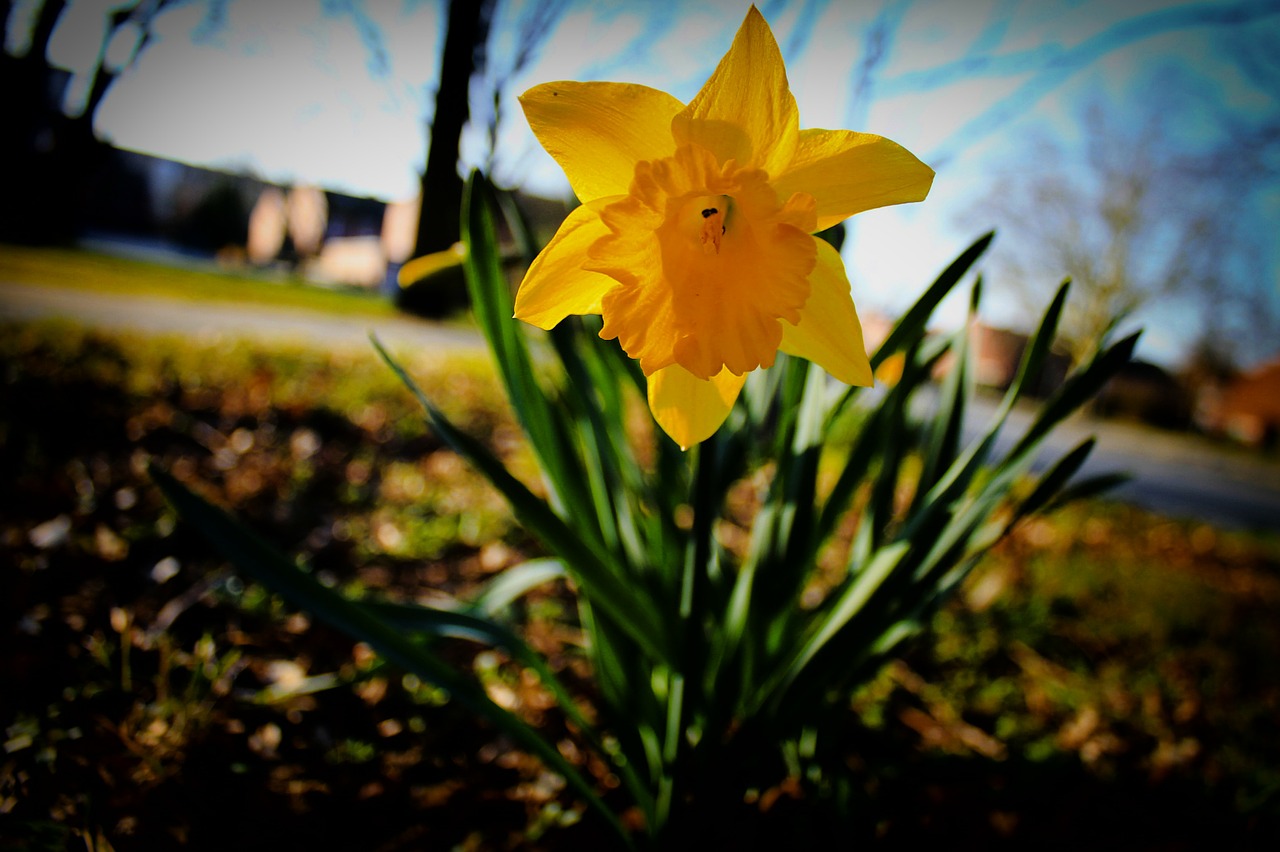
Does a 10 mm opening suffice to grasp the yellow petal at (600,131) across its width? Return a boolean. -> false
